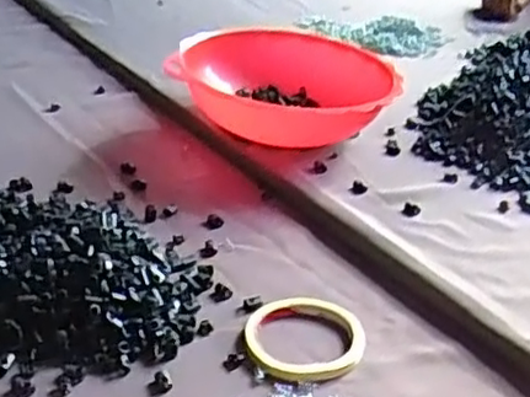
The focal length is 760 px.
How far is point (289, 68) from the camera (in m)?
0.86
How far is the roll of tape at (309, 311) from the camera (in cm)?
59.1
